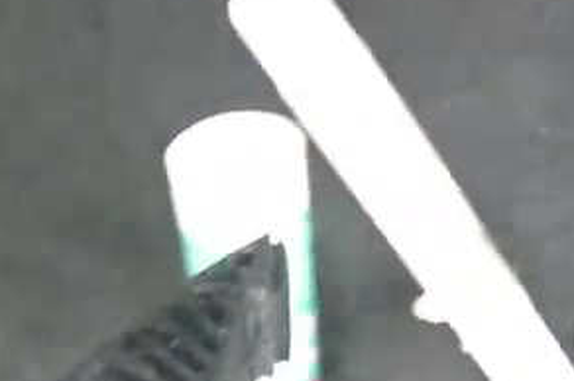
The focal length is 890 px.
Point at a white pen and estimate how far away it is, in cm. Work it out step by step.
Pixel: (398, 162)
Endpoints: (398, 253), (470, 206)
Span in the image = √((470 - 398)² + (253 - 206)²) = 86 px
Physical span ≈ 1.6 cm
Distance from the camera = focal length · physical span / span in the image = 890 · 1.6 / 86 = 16.6 cm
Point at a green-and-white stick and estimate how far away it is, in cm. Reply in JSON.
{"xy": [242, 191], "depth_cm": 15.4}
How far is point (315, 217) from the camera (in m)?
0.16
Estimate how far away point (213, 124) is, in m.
0.15
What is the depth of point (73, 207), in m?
0.16
